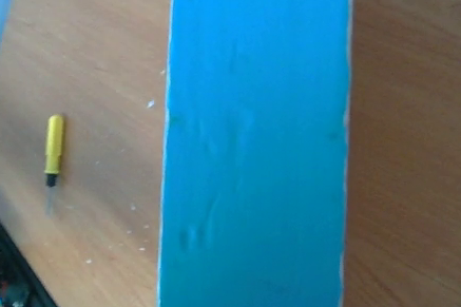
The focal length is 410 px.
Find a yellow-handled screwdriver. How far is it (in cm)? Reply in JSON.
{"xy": [54, 146], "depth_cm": 57.1}
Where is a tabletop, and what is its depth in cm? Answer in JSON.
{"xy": [449, 127], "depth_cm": 28.3}
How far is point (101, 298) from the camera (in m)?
0.51
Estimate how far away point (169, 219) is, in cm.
6.0
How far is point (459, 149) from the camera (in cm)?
27.9
